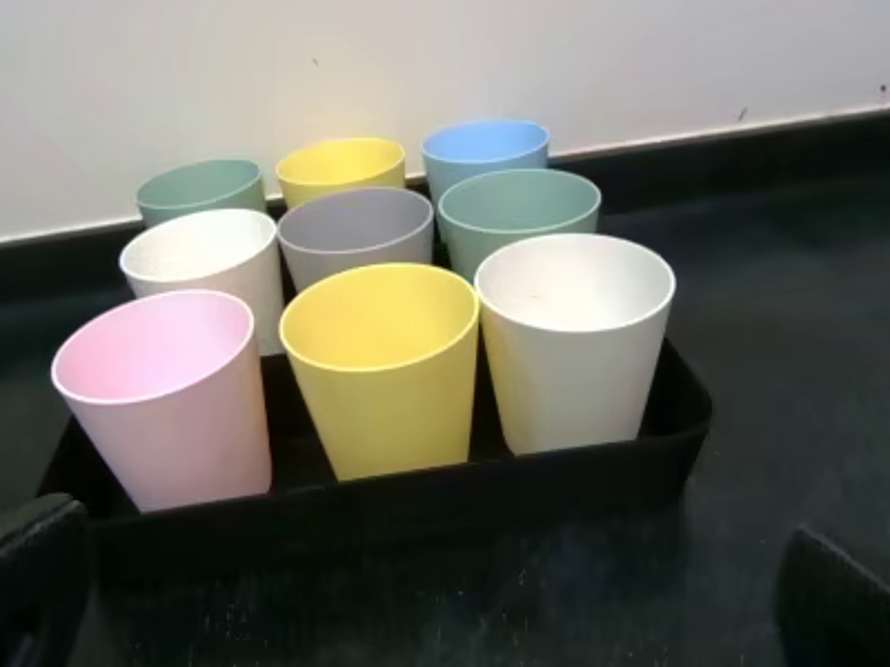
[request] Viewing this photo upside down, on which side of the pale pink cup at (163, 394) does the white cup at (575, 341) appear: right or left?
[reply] left
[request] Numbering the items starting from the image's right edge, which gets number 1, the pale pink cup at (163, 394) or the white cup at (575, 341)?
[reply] the white cup
